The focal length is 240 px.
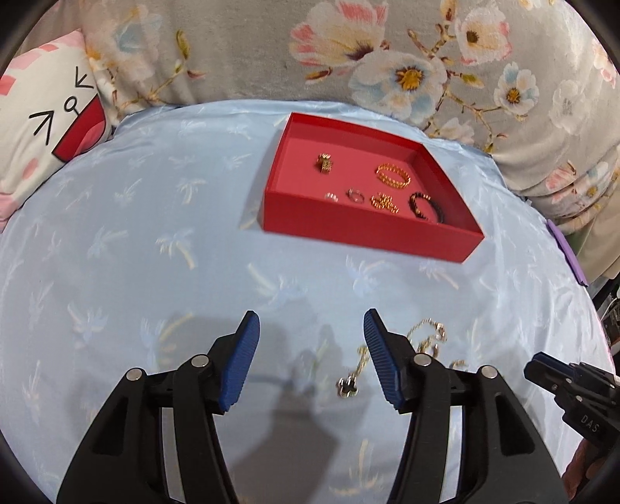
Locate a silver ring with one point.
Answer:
[355, 195]

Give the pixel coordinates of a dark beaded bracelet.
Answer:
(422, 206)

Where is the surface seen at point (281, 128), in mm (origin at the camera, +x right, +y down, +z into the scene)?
(-52, -218, 381)

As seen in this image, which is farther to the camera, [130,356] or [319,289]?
[319,289]

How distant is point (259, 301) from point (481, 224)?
37.9 centimetres

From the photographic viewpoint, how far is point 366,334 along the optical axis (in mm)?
115

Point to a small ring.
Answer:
[331,197]

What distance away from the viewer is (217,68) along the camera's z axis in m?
0.352

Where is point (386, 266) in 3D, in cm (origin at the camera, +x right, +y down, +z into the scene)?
(7.6, 1.5, 22.8)

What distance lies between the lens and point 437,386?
5.9 cm

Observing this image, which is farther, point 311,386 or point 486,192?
point 486,192

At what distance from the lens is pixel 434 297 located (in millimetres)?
212

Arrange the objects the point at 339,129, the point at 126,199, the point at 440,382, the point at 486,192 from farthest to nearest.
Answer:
the point at 486,192
the point at 339,129
the point at 126,199
the point at 440,382

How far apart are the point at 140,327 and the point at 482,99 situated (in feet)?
2.461

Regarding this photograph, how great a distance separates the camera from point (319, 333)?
16.9cm

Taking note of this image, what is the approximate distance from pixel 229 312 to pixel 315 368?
74 millimetres

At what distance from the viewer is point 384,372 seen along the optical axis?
3.28 inches

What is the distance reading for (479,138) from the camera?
0.492 meters

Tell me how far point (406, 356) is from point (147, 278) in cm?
19.5

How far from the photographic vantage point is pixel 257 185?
277mm

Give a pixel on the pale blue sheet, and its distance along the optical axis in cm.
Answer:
(128, 248), 17.9 cm
